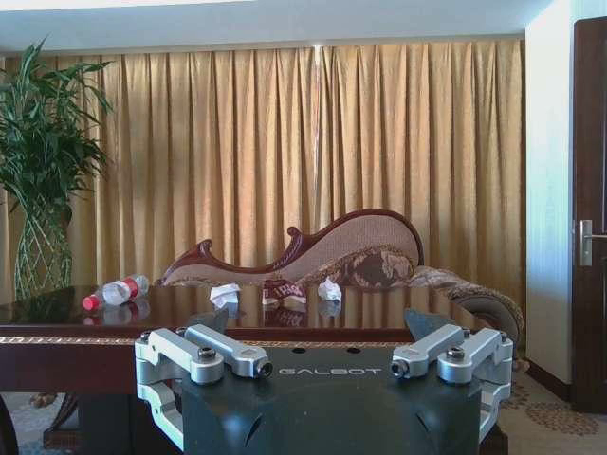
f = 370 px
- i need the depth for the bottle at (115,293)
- It's about 94 centimeters away.
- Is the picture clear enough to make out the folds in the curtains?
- Yes, the curtain folds show up clearly.
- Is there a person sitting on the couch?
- No, nobody is sitting on it.
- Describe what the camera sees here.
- A two-fingered robot gripper faces a glossy dark wooden table with a few small items lying on it, including a clear plastic container with red ends, crumpled white pieces and a dark red package. Behind the table are an ornate upholstered couch and long golden curtains. A tall green plant stands on the left and a dark door is on the right.
